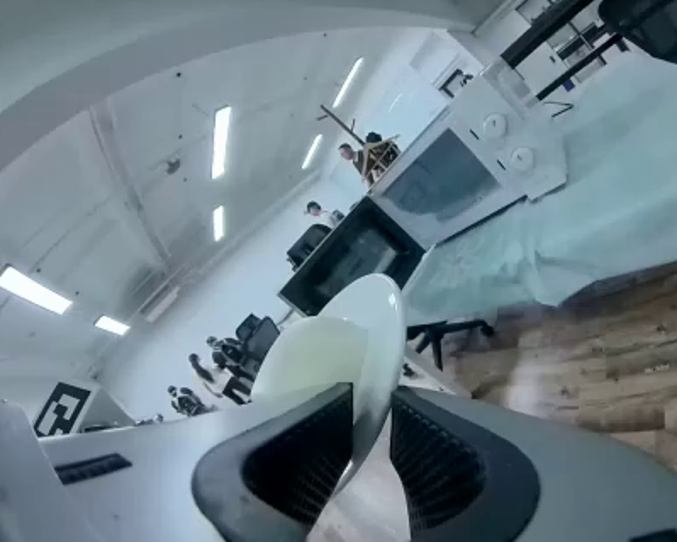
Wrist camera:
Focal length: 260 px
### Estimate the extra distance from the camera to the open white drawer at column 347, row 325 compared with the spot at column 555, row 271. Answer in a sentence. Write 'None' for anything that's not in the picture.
None

### Determine the distance from the white microwave at column 458, row 170 to the spot at column 484, row 209. Answer in a sentence. Write 'None' for anything that's not in the picture.
The distance is about 10.8 centimeters.

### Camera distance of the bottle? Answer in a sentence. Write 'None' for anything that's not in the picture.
None

